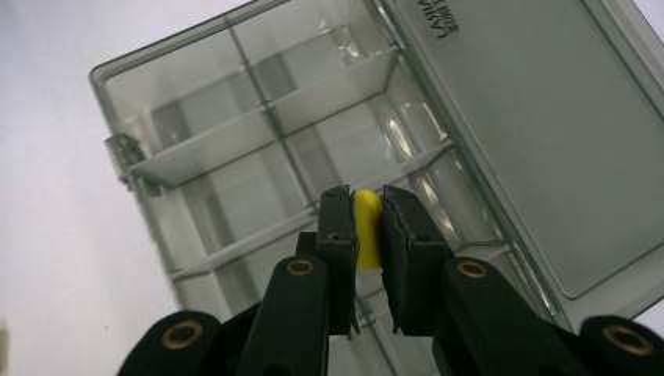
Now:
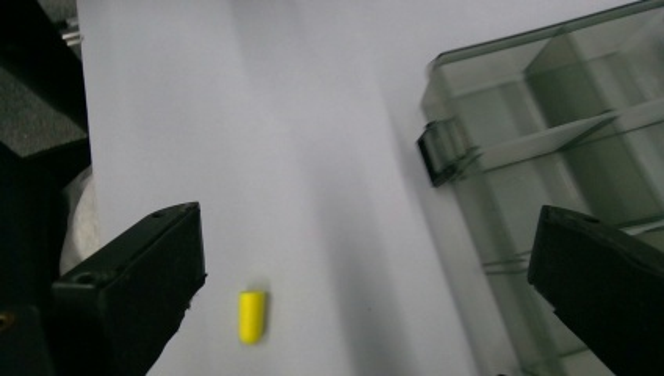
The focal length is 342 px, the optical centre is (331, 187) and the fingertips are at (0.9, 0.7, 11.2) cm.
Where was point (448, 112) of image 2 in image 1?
[114, 129]
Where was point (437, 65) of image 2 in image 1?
[99, 81]
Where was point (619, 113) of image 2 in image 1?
[273, 104]
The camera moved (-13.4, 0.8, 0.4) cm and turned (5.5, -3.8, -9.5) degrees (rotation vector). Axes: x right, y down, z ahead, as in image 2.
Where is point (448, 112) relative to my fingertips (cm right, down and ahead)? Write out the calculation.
Same point in image 1: (114, 129)
Lens distortion: small
Corrected for the turn = (114, 129) rotated by (-5.5, 3.8, 9.5) degrees = (157, 133)
Parallax in x = 157 - 448 = -291 px
Pixels from centre = 157 - 331 = -174 px
Depth = (focal length × move right - pixels from centre × move ahead) / parallax = (342 × (-13.4) - (-174) × 0.4) / (-291) = (-4582.8 - (-69.6)) / (-291) = -4513.2 / (-291) = 15.5 cm
Right of the camera = (x - centre x) × depth / focal length = (448 - 331) × 15.5 / 342 = 5.3 cm
Down from the camera = (y - centre y) × depth / focal length = (112 - 187) × 15.5 / 342 = -3.4 cm
From the fingertips = (right, down, depth) - fingertips = (5.3, -3.4, 15.5) - (0.9, 0.7, 11.2) = (4.4, -4.1, 4.3) cm
Would closing now pinch that exact spot? no
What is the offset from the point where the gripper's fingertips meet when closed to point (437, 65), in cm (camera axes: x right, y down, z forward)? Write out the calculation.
Same point in image 1: (99, 81)
Lens distortion: small
Corrected for the turn = (99, 81) rotated by (-5.5, 3.8, 9.5) degrees = (153, 87)
Parallax in x = 153 - 437 = -284 px
Pixels from centre = 153 - 331 = -178 px
Depth = (focal length × move right - pixels from centre × move ahead) / parallax = (342 × (-13.4) - (-178) × 0.4) / (-284) = (-4582.8 - (-71.2)) / (-284) = -4511.6 / (-284) = 15.9 cm
Right of the camera = (x - centre x) × depth / focal length = (437 - 331) × 15.9 / 342 = 4.9 cm
Down from the camera = (y - centre y) × depth / focal length = (65 - 187) × 15.9 / 342 = -5.7 cm
From the fingertips = (right, down, depth) - fingertips = (4.9, -5.7, 15.9) - (0.9, 0.7, 11.2) = (4.0, -6.4, 4.7) cm
Would closing now pinch that exact spot? no
